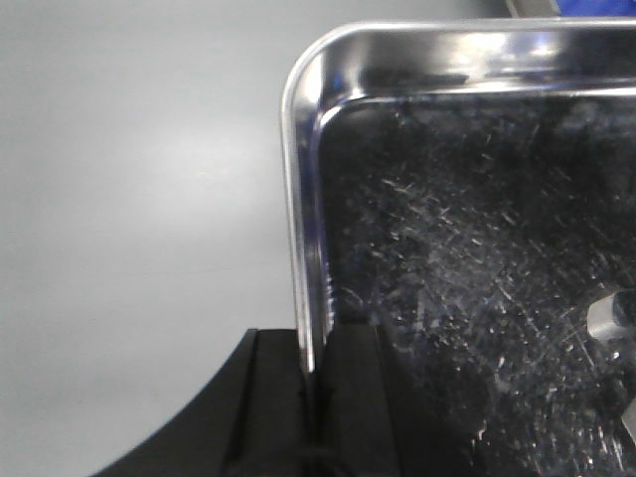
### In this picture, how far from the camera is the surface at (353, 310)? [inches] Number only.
5.1

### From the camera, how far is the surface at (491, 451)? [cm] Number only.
12.7

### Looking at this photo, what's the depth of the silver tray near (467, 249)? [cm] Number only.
13.5

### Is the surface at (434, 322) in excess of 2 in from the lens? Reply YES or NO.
YES

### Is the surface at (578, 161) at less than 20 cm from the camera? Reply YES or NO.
YES

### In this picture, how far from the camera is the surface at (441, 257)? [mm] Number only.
134

